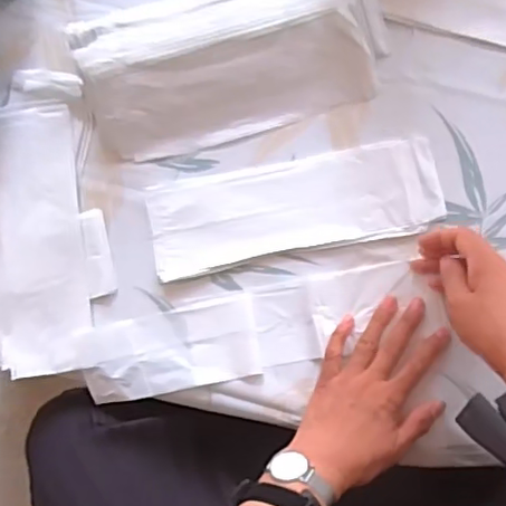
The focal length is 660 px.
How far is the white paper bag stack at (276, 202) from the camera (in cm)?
63.0
